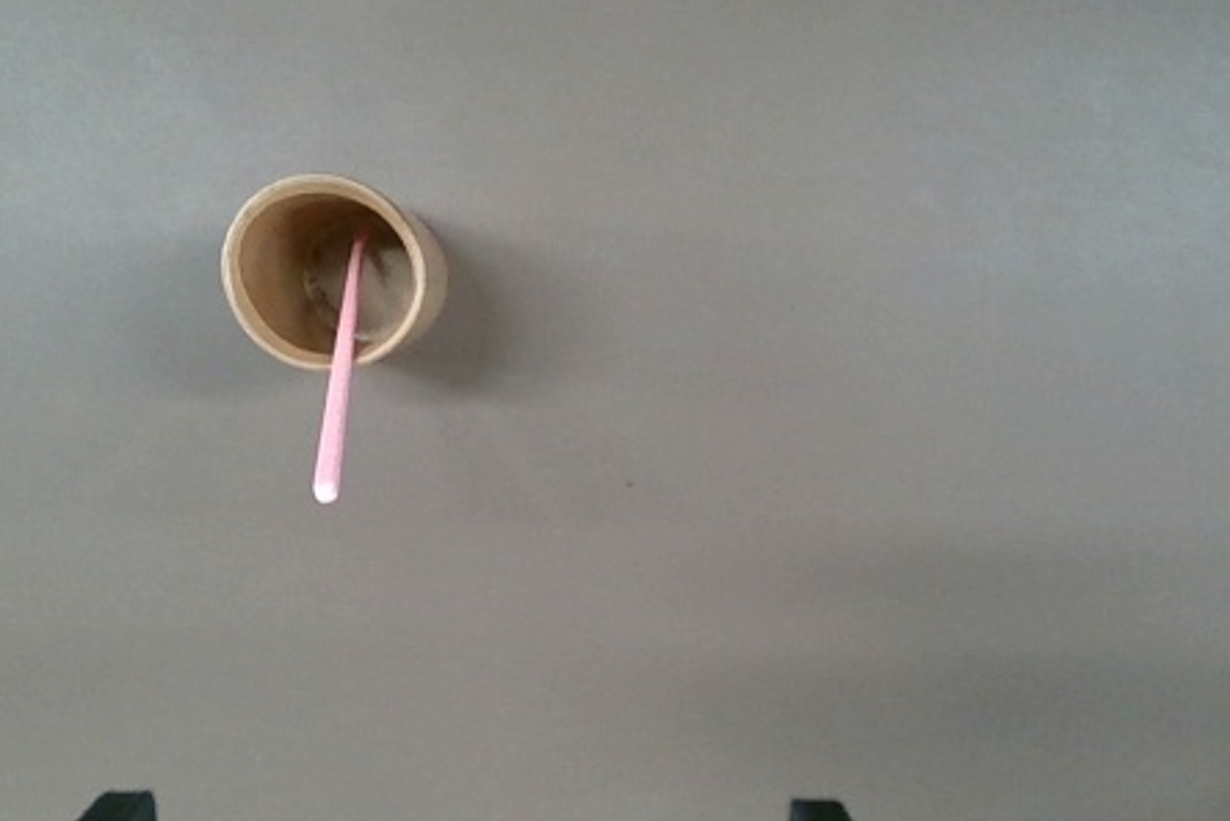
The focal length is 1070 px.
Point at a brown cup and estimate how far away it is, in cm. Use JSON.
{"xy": [286, 252], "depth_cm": 49.0}
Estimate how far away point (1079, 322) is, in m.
0.558
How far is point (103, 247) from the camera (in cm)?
55.2
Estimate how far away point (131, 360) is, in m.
0.560
